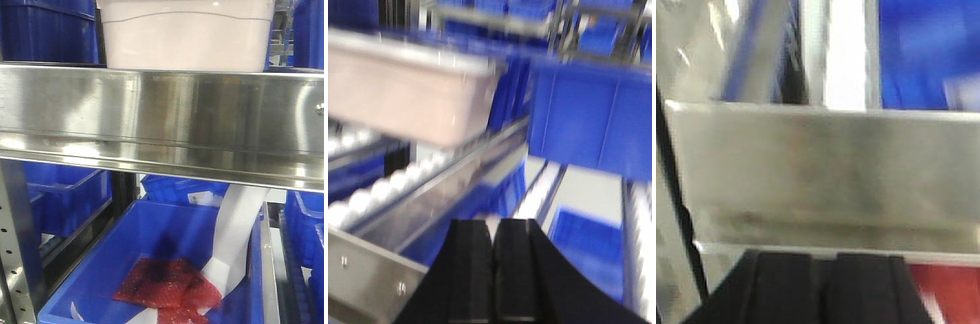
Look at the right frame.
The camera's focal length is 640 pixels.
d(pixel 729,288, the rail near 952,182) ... 0.233 metres
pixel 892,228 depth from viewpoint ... 0.342 metres
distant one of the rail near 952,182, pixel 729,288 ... the rail near 952,182
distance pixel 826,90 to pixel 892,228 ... 0.082 metres
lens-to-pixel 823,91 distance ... 0.335 metres
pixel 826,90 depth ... 0.336 metres
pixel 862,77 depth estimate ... 0.343 metres
